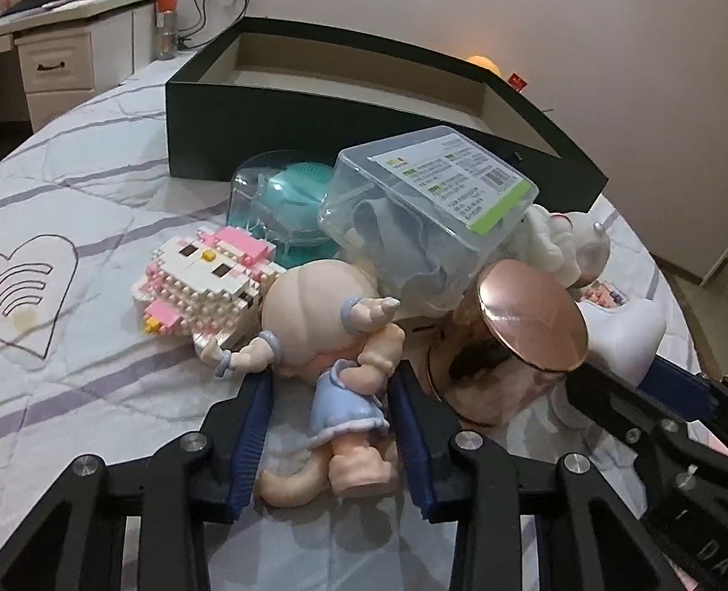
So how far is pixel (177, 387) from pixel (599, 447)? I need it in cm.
17.7 cm
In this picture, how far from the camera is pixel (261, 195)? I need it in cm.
15.2 cm
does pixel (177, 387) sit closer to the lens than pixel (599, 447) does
yep
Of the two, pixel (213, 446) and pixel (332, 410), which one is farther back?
pixel (332, 410)
